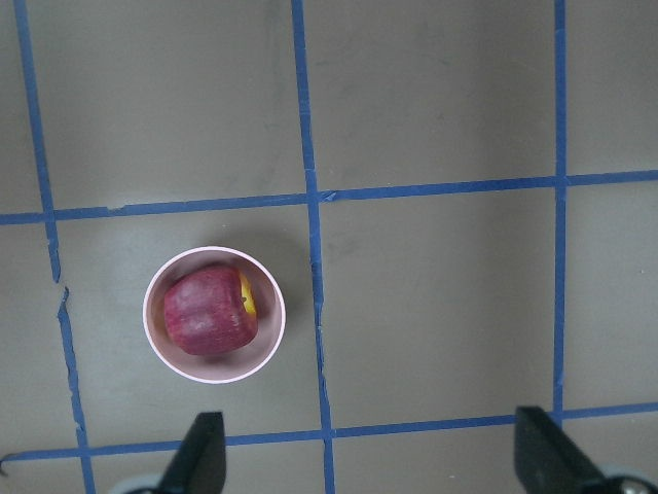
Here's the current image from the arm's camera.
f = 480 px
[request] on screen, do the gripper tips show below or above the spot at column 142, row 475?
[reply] above
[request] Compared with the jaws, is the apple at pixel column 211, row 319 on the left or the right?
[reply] left
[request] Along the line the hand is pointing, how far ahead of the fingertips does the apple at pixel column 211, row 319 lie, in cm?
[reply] 23.0 cm
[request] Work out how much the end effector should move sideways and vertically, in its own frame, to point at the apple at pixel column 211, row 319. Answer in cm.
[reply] left: 11.3 cm, down: 2.5 cm
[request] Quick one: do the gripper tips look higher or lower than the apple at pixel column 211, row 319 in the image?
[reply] lower
